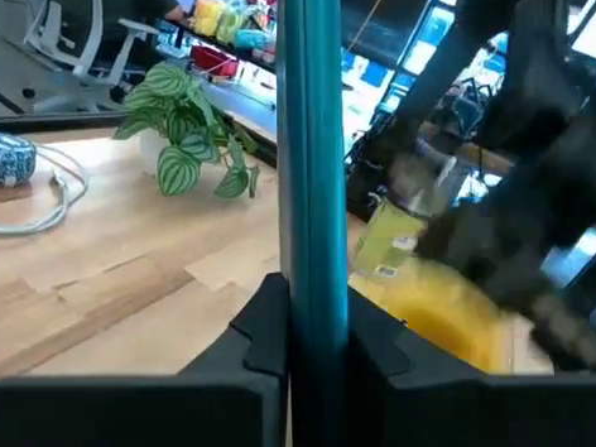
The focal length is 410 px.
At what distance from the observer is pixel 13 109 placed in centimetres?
223.6

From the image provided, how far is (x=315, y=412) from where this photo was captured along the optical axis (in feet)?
0.248

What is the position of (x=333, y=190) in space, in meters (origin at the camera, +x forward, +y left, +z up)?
(0.077, -0.007, 0.006)

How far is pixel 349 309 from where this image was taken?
8.4 centimetres

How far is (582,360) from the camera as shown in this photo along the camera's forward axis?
0.264 m

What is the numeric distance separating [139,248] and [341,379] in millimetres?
411

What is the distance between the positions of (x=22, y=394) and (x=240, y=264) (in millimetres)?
466

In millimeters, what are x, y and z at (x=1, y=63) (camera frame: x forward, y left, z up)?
(2702, 2074, 1120)

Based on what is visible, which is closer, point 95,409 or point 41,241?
point 95,409

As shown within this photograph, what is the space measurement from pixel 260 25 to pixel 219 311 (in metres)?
2.213

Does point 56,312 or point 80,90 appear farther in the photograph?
point 80,90

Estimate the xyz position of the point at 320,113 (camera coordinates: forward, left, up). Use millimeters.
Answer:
(77, -4, 21)

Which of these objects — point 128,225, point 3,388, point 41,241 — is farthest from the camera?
point 128,225

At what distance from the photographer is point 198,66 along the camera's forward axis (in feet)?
12.817

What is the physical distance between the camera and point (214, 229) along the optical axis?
54.0 cm

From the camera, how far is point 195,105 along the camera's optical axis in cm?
52.4

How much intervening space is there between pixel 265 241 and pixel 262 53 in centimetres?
188.7

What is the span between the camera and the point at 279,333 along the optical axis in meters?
0.072

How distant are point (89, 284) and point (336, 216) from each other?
359 millimetres

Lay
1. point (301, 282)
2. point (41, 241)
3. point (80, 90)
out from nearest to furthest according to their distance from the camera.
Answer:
point (301, 282) → point (41, 241) → point (80, 90)

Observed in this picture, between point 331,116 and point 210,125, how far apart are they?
48.7 centimetres

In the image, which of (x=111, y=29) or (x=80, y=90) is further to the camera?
(x=80, y=90)

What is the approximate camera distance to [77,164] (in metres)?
0.536
